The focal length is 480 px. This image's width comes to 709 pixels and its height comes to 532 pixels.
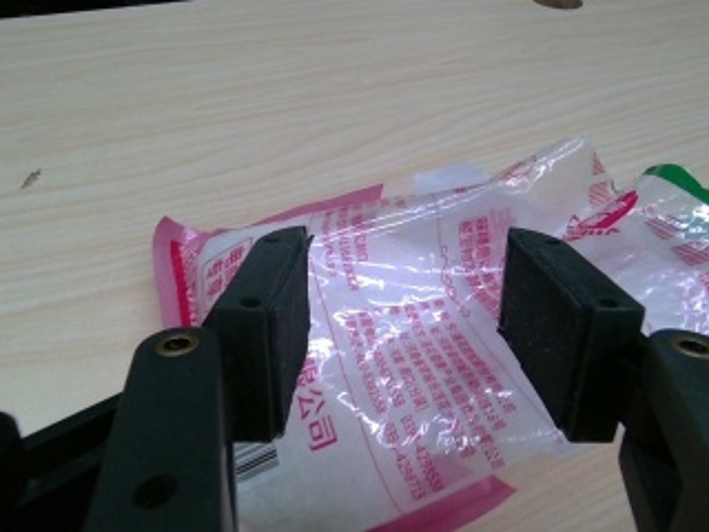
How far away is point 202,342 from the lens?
0.073 meters

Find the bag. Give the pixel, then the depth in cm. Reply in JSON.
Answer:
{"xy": [426, 333], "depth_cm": 14.8}

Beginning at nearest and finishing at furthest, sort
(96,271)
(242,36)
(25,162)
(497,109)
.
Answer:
1. (96,271)
2. (25,162)
3. (497,109)
4. (242,36)

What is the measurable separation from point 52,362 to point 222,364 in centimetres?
15.6

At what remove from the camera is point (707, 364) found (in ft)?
0.214

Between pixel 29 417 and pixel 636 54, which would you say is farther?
pixel 636 54

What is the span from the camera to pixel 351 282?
0.154 meters

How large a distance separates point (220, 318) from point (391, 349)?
0.075m

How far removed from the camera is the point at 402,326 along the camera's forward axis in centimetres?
14.9

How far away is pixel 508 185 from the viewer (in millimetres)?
162

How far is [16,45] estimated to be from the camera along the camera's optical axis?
0.358 meters

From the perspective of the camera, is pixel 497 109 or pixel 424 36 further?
pixel 424 36

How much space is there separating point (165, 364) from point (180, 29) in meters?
0.389

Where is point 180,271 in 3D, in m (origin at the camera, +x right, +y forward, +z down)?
(-0.072, 0.204, 0.002)

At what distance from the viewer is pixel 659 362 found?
0.067 metres

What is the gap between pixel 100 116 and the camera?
30.0 cm

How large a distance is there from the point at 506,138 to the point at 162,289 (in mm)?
216

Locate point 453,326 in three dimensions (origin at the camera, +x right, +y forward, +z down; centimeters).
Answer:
(3.1, 15.1, 1.9)
